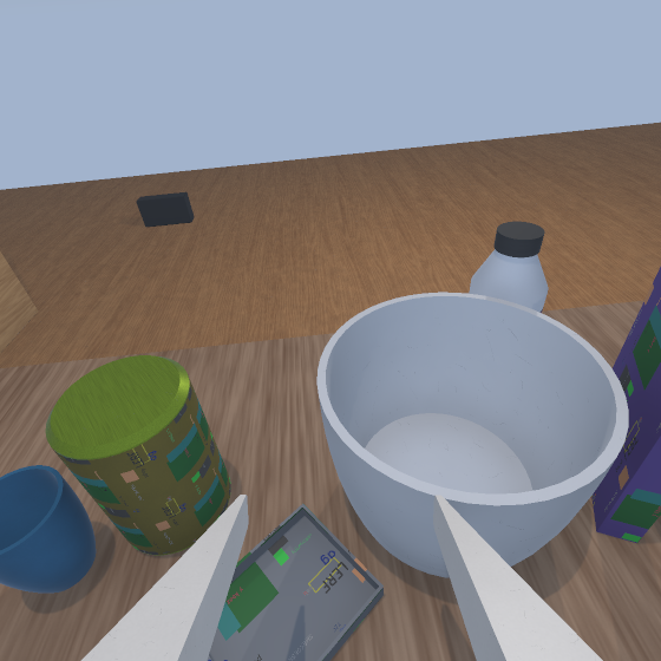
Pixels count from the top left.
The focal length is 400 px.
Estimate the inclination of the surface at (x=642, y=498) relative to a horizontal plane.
90°
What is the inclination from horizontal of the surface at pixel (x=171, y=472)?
90°
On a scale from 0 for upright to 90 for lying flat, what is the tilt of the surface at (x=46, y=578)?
9°
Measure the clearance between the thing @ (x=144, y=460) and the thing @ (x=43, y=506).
0.9cm
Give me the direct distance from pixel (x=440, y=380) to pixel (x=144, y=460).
21.3cm
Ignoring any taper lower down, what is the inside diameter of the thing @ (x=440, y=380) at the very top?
14.5cm
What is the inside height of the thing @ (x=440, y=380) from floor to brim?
10.4cm
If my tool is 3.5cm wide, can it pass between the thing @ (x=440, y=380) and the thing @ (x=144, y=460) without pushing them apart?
Yes
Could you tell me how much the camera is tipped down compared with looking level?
37°
